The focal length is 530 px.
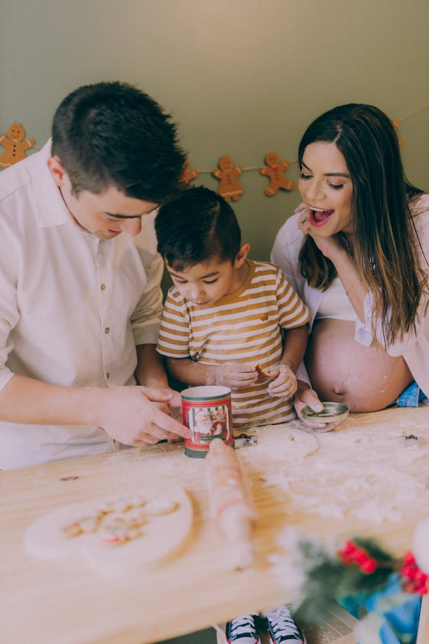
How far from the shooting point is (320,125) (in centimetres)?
146

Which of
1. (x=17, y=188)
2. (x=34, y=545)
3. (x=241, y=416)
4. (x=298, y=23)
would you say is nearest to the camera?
(x=34, y=545)

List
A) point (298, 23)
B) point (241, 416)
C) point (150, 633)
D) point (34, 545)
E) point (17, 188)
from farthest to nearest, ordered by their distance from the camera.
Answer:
point (298, 23) → point (241, 416) → point (17, 188) → point (34, 545) → point (150, 633)

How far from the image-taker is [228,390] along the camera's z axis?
3.89 ft

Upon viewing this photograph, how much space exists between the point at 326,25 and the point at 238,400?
4.62ft

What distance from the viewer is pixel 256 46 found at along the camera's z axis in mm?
1813

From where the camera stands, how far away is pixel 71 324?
1267mm

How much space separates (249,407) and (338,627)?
586mm

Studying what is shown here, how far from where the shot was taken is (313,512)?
0.91 m

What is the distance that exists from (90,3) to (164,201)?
0.90 metres

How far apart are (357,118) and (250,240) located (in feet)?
2.00

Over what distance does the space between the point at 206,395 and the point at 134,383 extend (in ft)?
1.19

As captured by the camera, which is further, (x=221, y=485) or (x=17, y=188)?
(x=17, y=188)

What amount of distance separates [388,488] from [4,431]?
35.7 inches

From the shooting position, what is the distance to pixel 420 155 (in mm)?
2182

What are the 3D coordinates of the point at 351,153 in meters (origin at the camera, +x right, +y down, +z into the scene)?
(0.37, -0.45, 1.41)

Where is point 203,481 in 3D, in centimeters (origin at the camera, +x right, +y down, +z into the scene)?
(-2, 31, 104)

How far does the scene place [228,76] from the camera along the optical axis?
5.84ft

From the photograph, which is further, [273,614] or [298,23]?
[298,23]

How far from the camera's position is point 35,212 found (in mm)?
1216

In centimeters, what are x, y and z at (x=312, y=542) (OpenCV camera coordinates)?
(15, 34, 82)

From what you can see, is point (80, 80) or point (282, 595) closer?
point (282, 595)

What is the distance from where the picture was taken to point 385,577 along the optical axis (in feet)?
2.55
